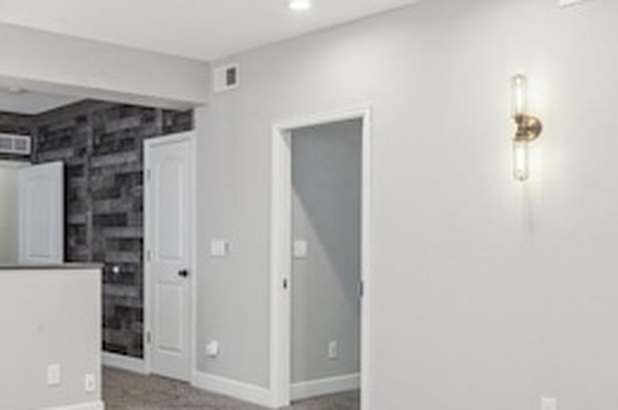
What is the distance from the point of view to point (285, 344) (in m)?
5.62

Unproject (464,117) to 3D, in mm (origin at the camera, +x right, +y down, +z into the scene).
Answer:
(889, -507, 4564)

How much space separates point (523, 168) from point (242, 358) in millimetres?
2734

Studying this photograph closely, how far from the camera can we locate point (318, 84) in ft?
17.7

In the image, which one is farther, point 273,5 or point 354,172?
point 354,172

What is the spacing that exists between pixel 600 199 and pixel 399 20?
5.67 ft

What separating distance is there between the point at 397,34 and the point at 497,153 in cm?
108

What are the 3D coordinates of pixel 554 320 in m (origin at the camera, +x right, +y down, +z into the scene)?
(1.29, 0.63, 4.14)

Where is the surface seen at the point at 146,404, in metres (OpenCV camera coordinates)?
(-1.26, 1.54, 5.55)

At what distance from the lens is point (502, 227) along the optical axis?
4371 millimetres

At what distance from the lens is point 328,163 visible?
6120mm

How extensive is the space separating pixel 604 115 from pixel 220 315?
3.29m

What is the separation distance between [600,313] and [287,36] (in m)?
2.90

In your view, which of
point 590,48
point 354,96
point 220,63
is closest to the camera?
point 590,48

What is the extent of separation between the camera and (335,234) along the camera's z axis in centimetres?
612

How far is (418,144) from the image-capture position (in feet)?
15.6

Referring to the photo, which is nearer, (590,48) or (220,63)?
(590,48)

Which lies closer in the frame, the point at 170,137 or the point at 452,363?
the point at 452,363

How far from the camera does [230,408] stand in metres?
5.48

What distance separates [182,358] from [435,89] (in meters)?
3.32

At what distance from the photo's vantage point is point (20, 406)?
15.3ft

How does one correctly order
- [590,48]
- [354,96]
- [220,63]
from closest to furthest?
[590,48] → [354,96] → [220,63]

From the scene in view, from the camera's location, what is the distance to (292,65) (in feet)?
18.2
